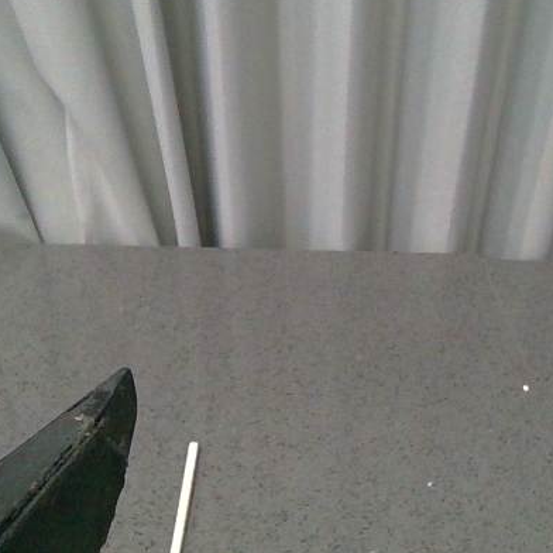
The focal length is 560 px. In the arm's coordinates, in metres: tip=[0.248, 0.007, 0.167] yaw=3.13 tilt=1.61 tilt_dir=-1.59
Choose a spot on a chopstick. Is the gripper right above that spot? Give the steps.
Chopstick: pixel (179, 518)
Where the gripper would land: below the picture
Error right in the picture ≈ -0.102 m
Error up in the picture ≈ 0.179 m
Picture right, in the arm's axes = (cos(yaw), sin(yaw)) = (cos(3.13), sin(3.13)) = (-1.000, 0.012)
Picture up, in the arm's axes = (-sin(yaw), cos(yaw)) = (-0.012, -1.000)
Move = error right * picture right + error up * picture up = -0.102 * (-1.000, 0.012) + 0.179 * (-0.012, -1.000) = (0.100, -0.180) m
Target = tip + move = (0.248, 0.007) + (0.100, -0.180) = (0.348, -0.173) m
Length of the move = sqrt(0.100^2 + (-0.180)^2) = 0.206 m
Lined up (within 0.02 m)? 0.206 >= 0.02, so no
